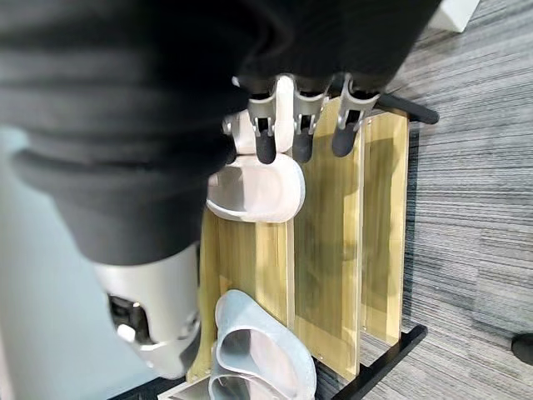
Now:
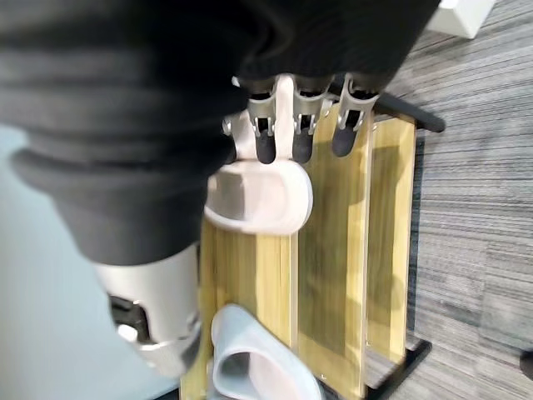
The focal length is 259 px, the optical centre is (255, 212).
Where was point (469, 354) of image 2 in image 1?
[463, 337]
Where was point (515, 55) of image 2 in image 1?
[505, 47]
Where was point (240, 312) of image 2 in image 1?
[241, 295]
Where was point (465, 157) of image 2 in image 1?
[458, 147]
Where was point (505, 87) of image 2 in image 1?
[494, 79]
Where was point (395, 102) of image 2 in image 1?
[386, 97]
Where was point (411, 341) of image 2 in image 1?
[407, 325]
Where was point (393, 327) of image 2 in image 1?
[389, 312]
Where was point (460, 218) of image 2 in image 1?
[454, 207]
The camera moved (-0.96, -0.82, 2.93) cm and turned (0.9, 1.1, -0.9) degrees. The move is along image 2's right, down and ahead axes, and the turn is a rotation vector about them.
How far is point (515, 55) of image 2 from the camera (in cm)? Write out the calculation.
Match in image 1: (505, 47)
Lens distortion: too large to triangulate
Depth by eye ≈ 47.4 cm
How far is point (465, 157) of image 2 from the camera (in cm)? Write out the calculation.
Match in image 1: (458, 147)
Lens distortion: small
Corrected for the turn = (458, 147) rotated by (-0.9, -1.1, 0.9) degrees = (450, 155)
Parallax in x = 450 - 465 = -15 px
Pixels from centre = 450 - 255 = 195 px
Depth = (focal length * move right - pixels from centre * move ahead) / parallax = (259 * (-0.96) - 195 * 2.93) / (-15) = (-248.64 - 571.35) / (-15) = -819.99 / (-15) = 54.7 cm
